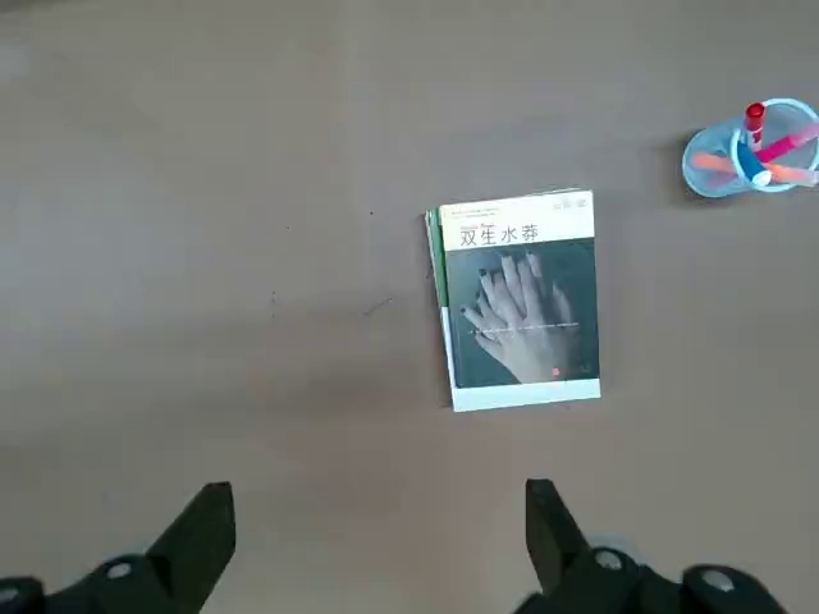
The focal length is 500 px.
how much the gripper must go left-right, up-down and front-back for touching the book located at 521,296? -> right: 0.131 m, up: 0.023 m, forward: 0.406 m
